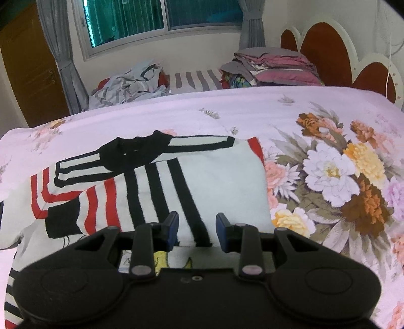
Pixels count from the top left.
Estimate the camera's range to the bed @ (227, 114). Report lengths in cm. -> Its depth is about 43.3 cm.
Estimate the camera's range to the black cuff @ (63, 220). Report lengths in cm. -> Its depth is about 24.7 cm.
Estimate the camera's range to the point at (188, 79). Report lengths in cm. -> Its depth is about 150.3 cm.
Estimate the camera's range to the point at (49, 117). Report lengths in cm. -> Its depth is about 166.7 cm.
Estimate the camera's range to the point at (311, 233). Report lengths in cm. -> Its depth is about 21.1 cm.
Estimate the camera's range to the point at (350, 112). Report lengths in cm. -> Its depth is about 40.6 cm.
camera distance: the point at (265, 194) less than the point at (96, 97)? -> Yes.
